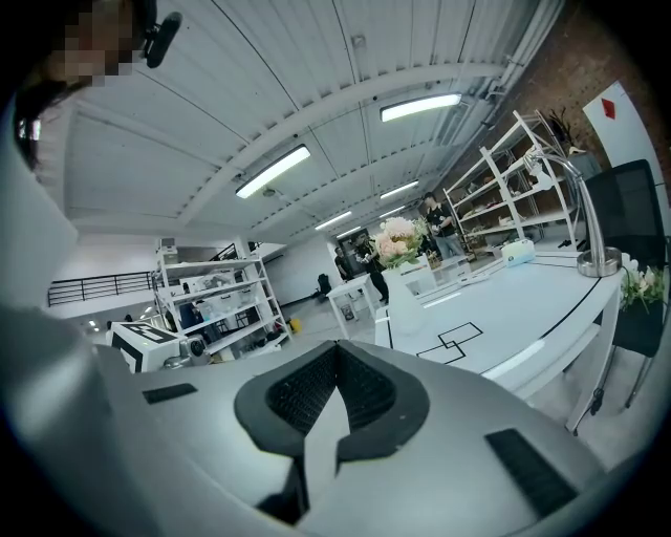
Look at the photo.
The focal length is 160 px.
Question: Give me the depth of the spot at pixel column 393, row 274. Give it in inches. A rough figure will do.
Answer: around 18 inches

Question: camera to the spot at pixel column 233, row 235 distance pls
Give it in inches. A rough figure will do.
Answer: around 131 inches

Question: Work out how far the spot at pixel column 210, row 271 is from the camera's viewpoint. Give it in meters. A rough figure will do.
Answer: around 2.35 meters

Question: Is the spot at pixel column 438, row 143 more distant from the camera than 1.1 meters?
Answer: yep

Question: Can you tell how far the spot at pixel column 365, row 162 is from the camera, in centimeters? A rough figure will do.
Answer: around 304 centimeters

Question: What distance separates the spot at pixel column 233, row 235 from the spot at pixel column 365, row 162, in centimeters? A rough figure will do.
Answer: around 343 centimeters

